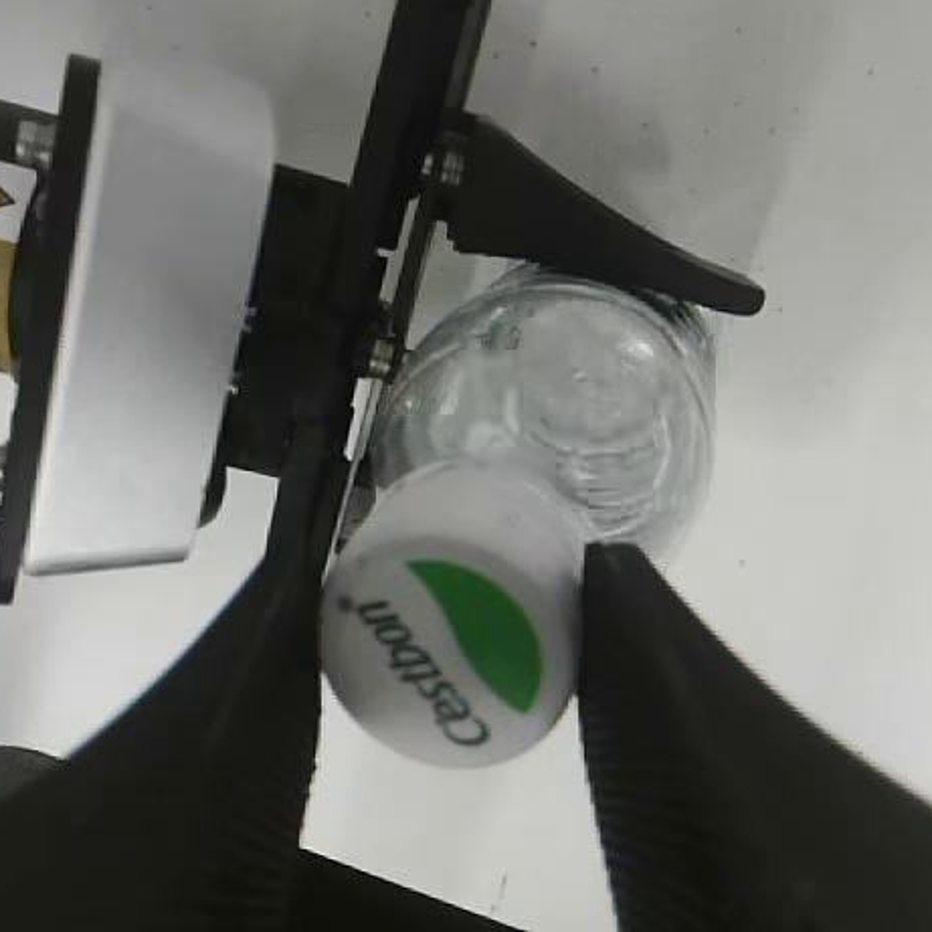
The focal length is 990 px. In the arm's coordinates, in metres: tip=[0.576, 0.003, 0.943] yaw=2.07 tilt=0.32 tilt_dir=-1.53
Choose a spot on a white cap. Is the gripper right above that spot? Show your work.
White cap: pixel (449, 647)
Where the gripper would land: (455, 618)
Gap right in the picture ~ 0.001 m
Gap up in the picture ~ 0.000 m
Picture right, in the arm's axes = (cos(yaw), sin(yaw)) = (cos(2.07), sin(2.07)) = (-0.479, 0.878)
Picture up, in the arm's axes = (-sin(yaw), cos(yaw)) = (-0.878, -0.479)
Move = gap right * picture right + gap up * picture up = 0.001 * (-0.479, 0.878) + 0.000 * (-0.878, -0.479) = (0.000, 0.001) m
Target = tip + move = (0.576, 0.003) + (0.000, 0.001) = (0.576, 0.004) m
Length of the move = sqrt(0.000**2 + 0.001**2) = 0.001 m
Lined up (within 0.02 m)? 0.001 < 0.02, so yes
